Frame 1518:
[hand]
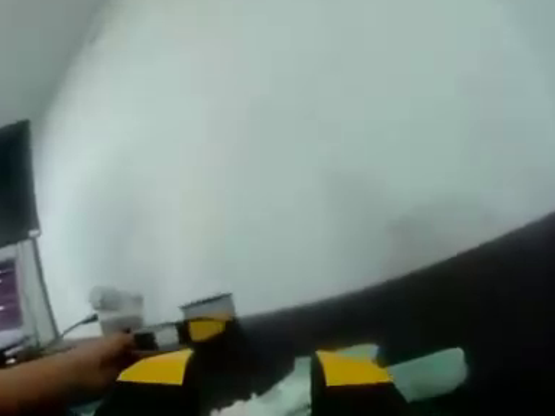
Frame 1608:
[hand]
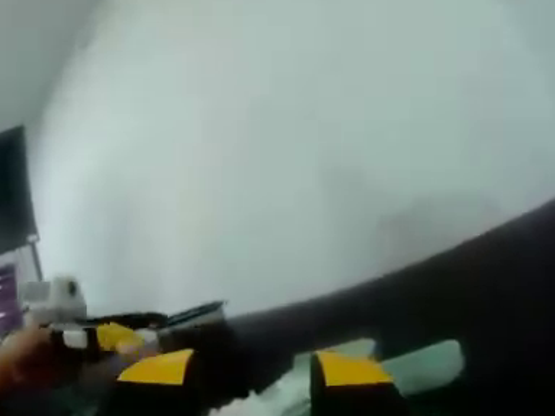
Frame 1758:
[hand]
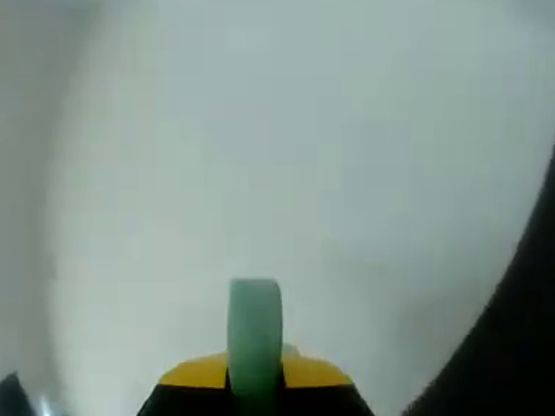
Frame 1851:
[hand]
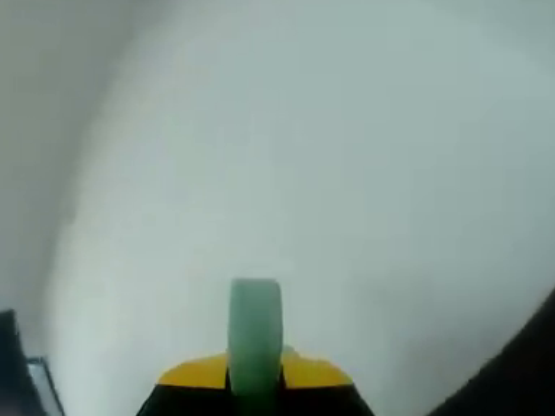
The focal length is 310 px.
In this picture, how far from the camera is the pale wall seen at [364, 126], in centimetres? Roughly 52.3 cm
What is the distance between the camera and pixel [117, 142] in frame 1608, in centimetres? Roughly 107.4 cm
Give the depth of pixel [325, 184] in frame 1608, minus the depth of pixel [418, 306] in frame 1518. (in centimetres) 31.2 cm
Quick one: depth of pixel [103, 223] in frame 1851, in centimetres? Roughly 107.3 cm
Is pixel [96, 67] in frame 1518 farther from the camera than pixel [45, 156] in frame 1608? No
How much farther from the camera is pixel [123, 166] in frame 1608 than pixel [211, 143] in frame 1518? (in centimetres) 23.7 cm
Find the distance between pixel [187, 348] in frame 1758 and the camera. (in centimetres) Roughly 71.9 cm
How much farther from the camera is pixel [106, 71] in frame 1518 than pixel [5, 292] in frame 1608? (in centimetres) 53.7 cm
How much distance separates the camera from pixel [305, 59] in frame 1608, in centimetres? Roughly 64.1 cm
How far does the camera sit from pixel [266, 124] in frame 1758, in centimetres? Roughly 56.4 cm
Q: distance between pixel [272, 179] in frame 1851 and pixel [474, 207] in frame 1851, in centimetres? Roughly 39.4 cm
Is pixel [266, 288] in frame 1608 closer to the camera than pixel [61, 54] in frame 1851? Yes
